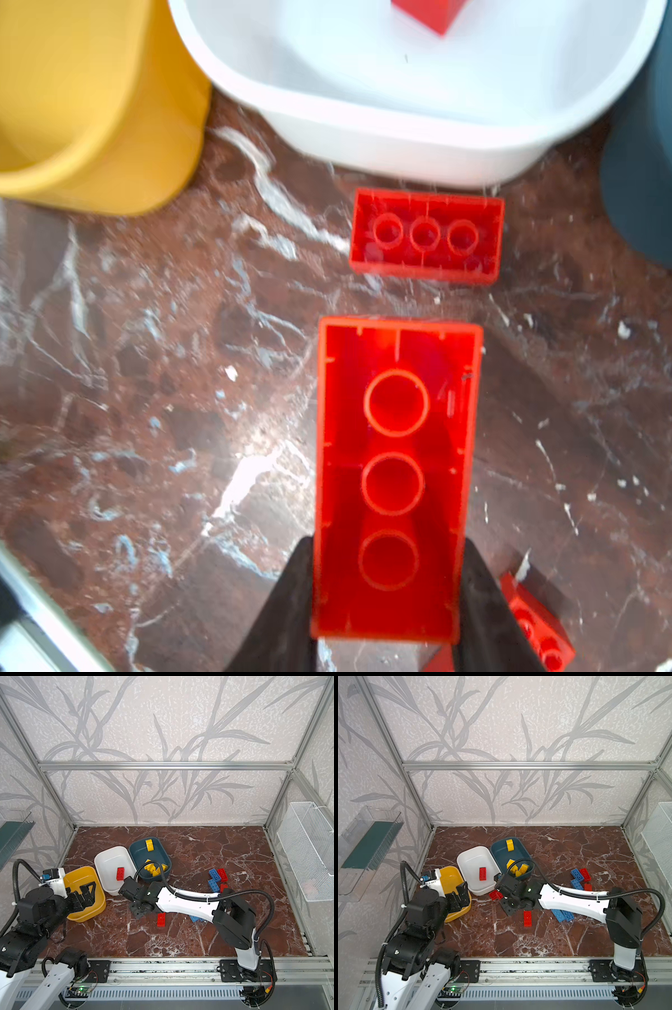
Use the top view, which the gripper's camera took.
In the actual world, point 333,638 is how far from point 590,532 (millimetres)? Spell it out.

One hundred forty-eight millimetres

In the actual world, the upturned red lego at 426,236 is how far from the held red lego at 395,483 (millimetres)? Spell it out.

One hundred fourteen millimetres

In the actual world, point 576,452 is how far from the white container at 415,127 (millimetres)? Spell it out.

One hundred forty-nine millimetres

